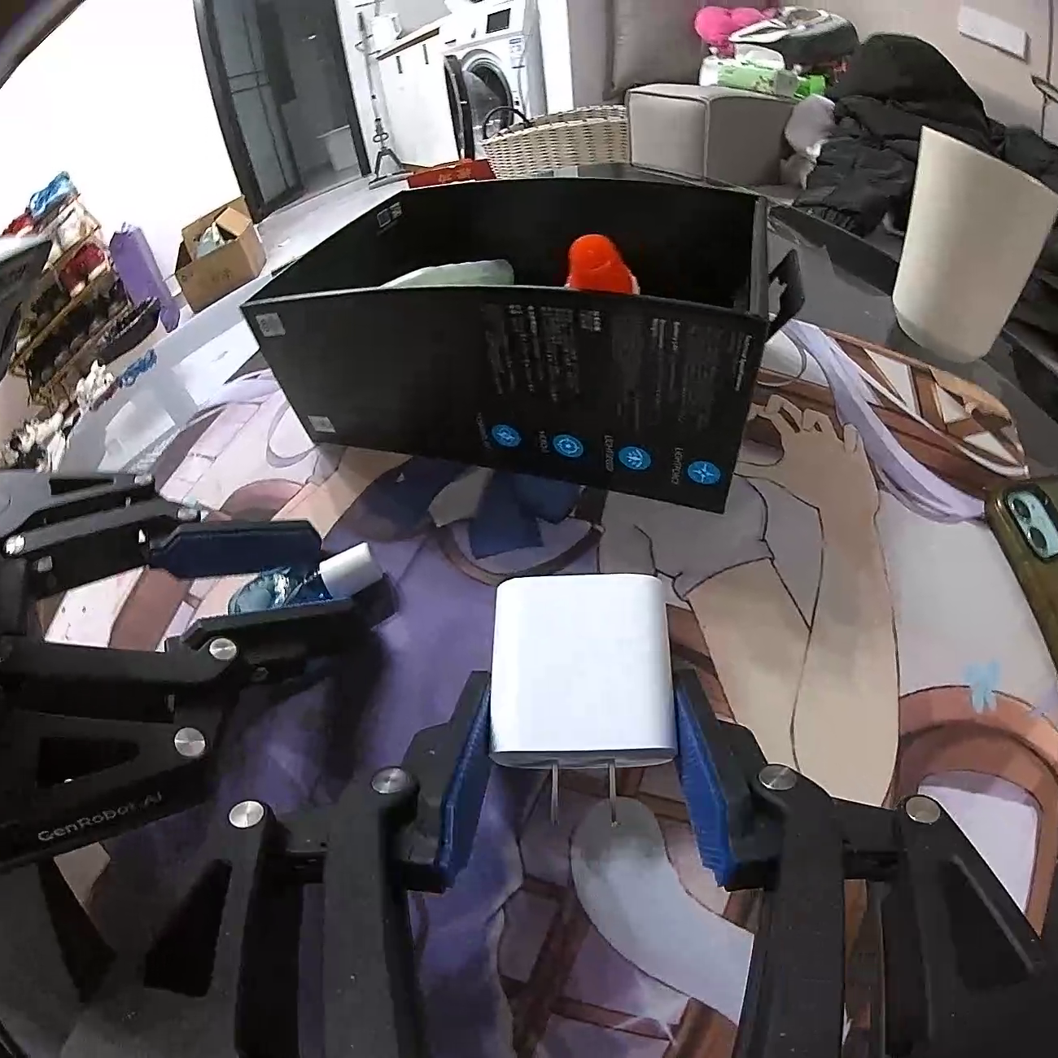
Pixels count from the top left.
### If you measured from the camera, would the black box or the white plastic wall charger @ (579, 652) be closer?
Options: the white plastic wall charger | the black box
the white plastic wall charger

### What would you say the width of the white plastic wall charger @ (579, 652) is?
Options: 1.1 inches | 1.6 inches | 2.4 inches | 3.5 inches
1.6 inches

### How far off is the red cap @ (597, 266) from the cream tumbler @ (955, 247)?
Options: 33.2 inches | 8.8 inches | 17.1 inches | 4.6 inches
8.8 inches

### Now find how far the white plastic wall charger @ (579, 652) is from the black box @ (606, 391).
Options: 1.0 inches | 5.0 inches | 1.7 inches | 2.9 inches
2.9 inches

